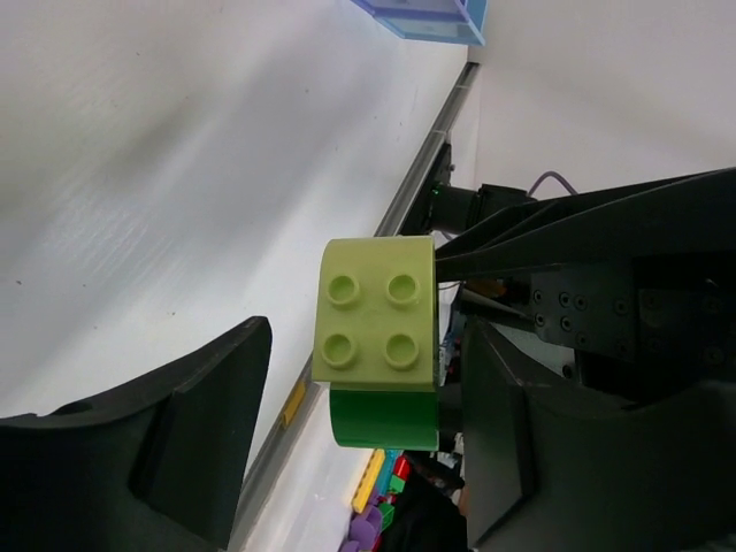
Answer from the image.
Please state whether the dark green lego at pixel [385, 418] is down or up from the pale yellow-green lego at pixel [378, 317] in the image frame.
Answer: down
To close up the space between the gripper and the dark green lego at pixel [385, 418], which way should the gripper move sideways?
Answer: right
